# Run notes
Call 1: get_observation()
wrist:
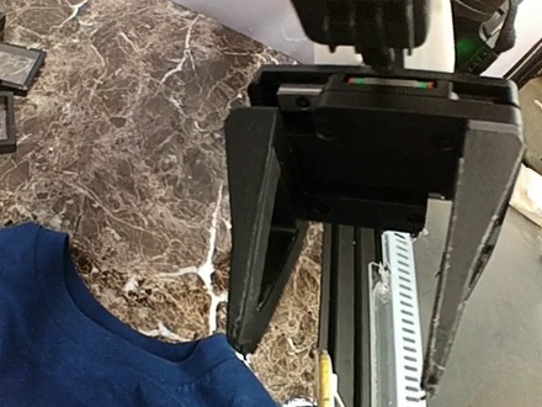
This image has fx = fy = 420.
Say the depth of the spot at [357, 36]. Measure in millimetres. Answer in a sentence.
I'd estimate 121 millimetres.

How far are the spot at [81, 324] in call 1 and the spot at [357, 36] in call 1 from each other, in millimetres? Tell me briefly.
approx 239 millimetres

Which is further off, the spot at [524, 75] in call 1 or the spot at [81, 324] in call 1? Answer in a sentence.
That would be the spot at [524, 75] in call 1.

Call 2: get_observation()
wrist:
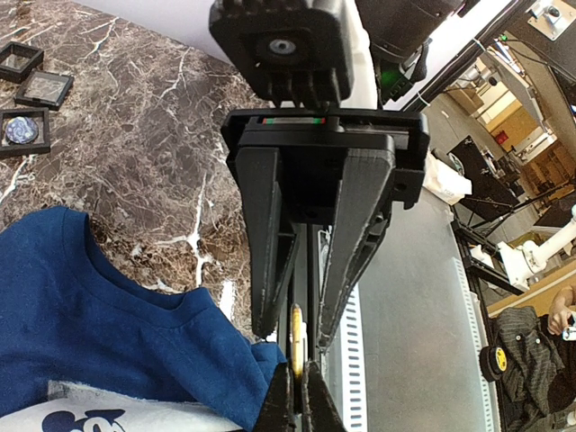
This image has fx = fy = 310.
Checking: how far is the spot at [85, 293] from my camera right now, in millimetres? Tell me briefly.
Close to 217 millimetres.

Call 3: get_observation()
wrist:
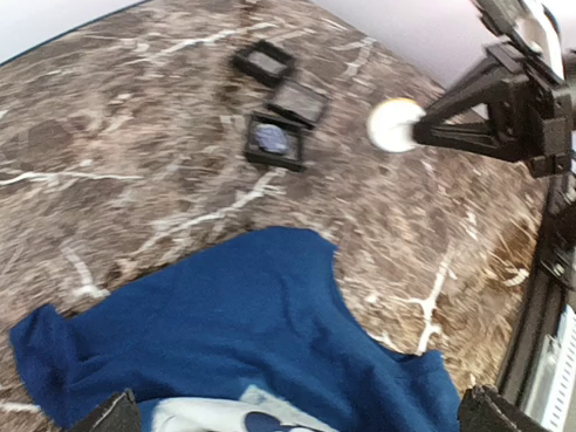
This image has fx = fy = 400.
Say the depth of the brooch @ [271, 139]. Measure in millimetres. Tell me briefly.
453 millimetres from the camera.

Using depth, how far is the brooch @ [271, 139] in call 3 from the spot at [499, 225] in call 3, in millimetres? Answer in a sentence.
I'd say 329 millimetres.

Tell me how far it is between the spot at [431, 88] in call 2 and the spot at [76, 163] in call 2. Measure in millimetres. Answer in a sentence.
My estimate is 710 millimetres.

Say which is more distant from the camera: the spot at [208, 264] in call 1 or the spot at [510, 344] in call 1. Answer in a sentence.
The spot at [510, 344] in call 1 is further away.

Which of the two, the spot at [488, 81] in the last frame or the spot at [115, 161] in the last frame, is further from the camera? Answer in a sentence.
The spot at [115, 161] in the last frame is the farther one.

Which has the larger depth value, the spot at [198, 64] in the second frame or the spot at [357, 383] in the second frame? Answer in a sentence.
The spot at [198, 64] in the second frame sits farther back.

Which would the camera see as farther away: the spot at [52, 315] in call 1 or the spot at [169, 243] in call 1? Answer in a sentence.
The spot at [169, 243] in call 1 sits farther back.

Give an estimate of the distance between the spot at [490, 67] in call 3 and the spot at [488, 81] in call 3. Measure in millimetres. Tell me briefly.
Roughly 18 millimetres in a straight line.

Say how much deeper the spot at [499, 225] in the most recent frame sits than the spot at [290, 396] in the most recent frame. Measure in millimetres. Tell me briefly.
Just about 217 millimetres.

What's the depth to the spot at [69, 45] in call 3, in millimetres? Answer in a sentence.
That's 464 millimetres.

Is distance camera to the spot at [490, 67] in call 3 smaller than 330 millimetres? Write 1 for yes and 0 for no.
1

